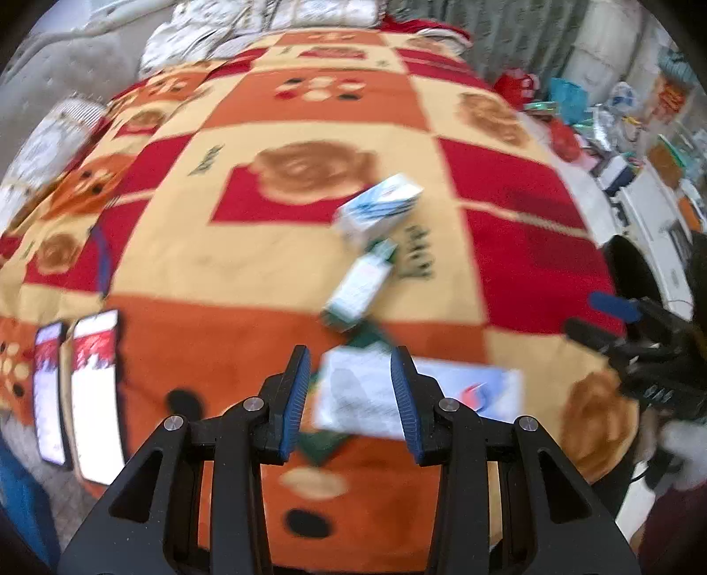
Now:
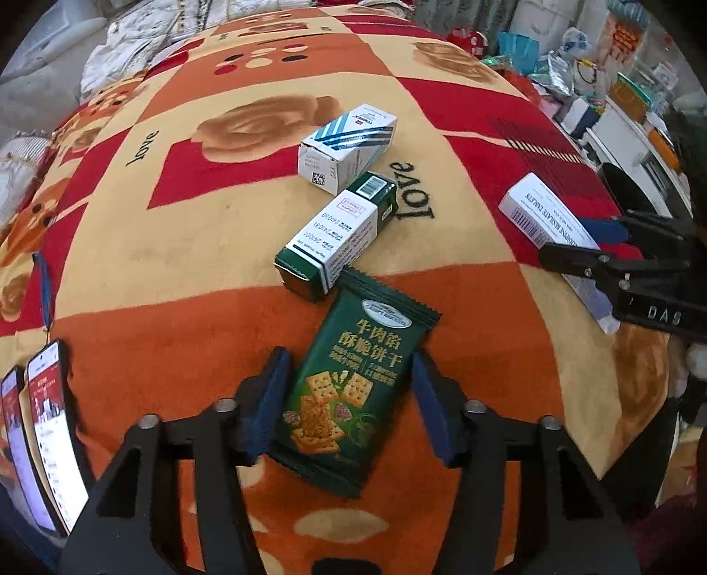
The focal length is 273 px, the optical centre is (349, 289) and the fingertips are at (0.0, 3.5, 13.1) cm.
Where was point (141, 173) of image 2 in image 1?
[202, 187]
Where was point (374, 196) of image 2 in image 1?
[389, 258]
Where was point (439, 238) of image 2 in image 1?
[429, 298]
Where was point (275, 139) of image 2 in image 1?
[320, 188]
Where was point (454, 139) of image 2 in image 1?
[467, 211]
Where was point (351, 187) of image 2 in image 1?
[374, 250]
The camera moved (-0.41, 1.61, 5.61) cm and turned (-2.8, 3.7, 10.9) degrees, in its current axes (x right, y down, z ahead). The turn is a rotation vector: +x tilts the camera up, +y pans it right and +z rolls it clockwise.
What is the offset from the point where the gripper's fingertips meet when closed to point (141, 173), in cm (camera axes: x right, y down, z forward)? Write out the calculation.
In image 1: (202, 187)
Lens distortion: too large to triangulate
Depth by eye ≈ 17.6 cm
Right of the camera ≈ -18.9 cm
Down from the camera ≈ -10.5 cm
Offset = (right, down, depth) - fingertips = (-18.9, -10.5, 17.6) - (0.0, 3.5, 13.1) = (-18.9, -14.0, 4.5) cm
Between the fingers? no
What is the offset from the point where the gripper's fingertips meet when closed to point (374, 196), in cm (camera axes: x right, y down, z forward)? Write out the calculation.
In image 1: (389, 258)
Lens distortion: too large to triangulate
Depth by eye ≈ 13.2 cm
Right of the camera ≈ 1.2 cm
Down from the camera ≈ -4.7 cm
Offset = (right, down, depth) - fingertips = (1.2, -4.7, 13.2) - (0.0, 3.5, 13.1) = (1.2, -8.2, 0.1) cm
Between the fingers? no
